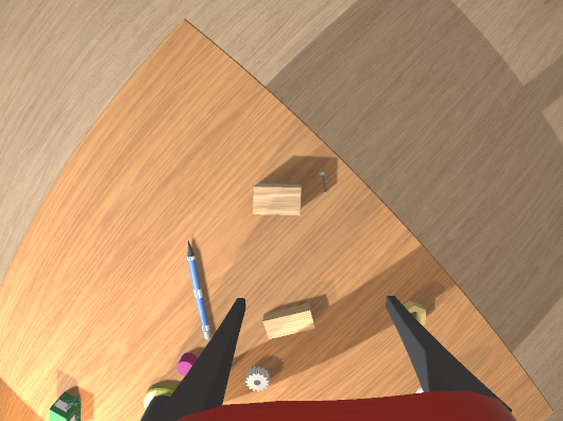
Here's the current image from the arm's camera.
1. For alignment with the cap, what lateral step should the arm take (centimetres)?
Probably 16.5 cm to the left.
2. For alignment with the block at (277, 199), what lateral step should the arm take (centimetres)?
Probably 2.9 cm to the left.
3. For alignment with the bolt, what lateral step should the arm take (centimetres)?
Probably 2.8 cm to the right.
